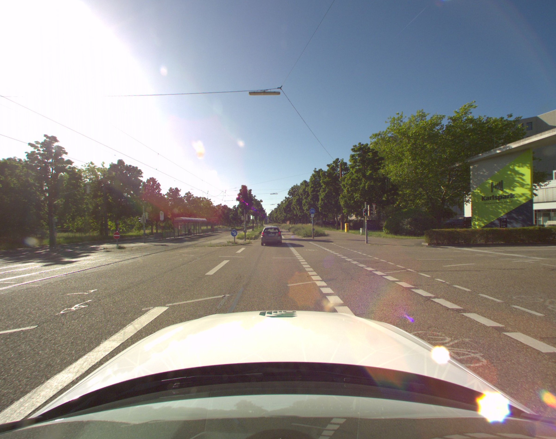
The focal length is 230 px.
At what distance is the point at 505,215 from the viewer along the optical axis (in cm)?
2245

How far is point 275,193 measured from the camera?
4689 cm

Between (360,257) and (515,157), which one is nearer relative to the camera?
(360,257)

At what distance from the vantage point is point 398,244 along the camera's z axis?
16.8 m

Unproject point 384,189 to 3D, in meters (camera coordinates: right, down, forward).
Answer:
(11.71, -3.27, 25.20)

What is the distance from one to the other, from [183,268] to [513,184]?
29641 mm

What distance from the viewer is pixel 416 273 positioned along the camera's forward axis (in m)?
6.97

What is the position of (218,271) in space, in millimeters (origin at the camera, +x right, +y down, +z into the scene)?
(-2092, 1807, 7800)

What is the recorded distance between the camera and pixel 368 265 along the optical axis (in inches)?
335

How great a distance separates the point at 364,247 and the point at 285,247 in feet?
17.2

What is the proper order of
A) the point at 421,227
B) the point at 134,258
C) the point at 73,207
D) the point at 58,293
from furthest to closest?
the point at 73,207
the point at 421,227
the point at 134,258
the point at 58,293

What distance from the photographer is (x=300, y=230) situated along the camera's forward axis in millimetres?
28244

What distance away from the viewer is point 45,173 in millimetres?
26977

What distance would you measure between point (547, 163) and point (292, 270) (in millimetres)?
97493

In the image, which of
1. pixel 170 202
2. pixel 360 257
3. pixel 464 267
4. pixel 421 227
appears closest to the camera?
pixel 464 267

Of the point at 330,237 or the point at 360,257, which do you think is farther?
the point at 330,237

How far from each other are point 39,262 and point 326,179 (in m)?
34.3

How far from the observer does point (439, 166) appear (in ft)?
99.1

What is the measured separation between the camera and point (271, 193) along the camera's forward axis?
47.0m

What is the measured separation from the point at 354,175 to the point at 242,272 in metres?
23.0

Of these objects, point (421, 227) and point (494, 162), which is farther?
point (494, 162)

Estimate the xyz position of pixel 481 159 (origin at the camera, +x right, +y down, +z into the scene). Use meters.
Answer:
(21.52, -6.25, 24.39)

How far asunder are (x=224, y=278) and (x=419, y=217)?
2180cm
